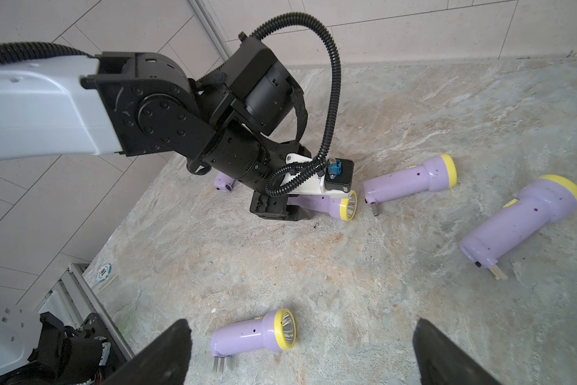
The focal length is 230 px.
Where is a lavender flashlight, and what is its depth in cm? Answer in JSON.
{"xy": [271, 333], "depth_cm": 29.3}
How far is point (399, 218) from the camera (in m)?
0.342
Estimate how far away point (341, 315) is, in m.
0.311
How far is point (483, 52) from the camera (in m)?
0.423
